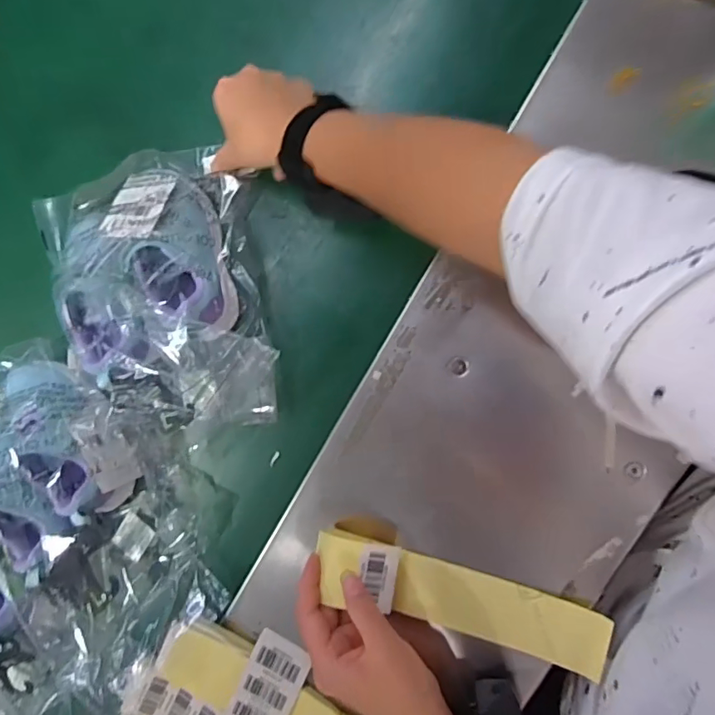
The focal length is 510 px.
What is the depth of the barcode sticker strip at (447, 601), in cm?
39.6
